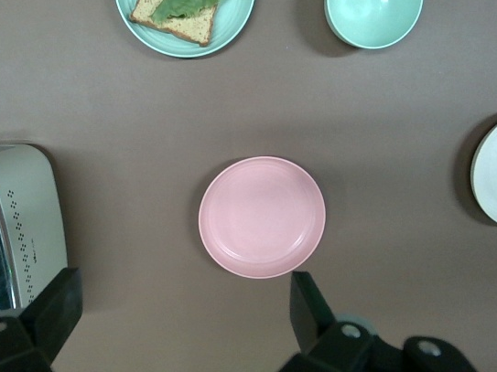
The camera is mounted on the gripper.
Q1. How far do I need to slide sideways to line up with the pink plate at (262, 220)? Answer in inches.
A1. right: 3.7 inches

Q2. Give the sideways, vertical and forward/back distances from the fingertips to the blue plate at (235, 8). Answer in inches.
A2. right: 1.9 inches / up: 9.7 inches / forward: 14.6 inches

Q3. If the end effector travels 40 inches straight along where it's pointed, does it stop short of the pink plate at (262, 220)?
A3. no

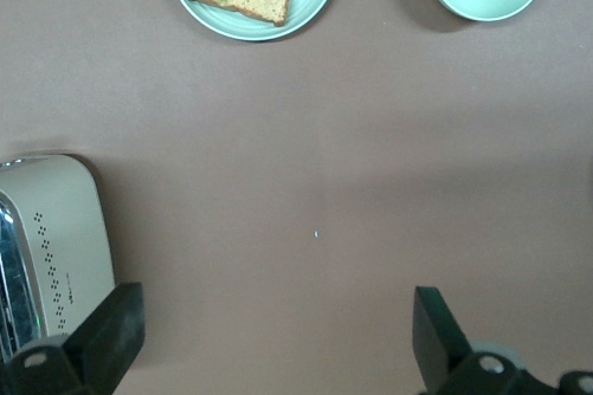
Q4. How far do I need to slide sideways to line up with the toaster? Answer in inches.
A4. left: 9.5 inches

Q5. If the end effector travels 20 inches straight along where it's pointed, does it stop short of the toaster?
A5. no

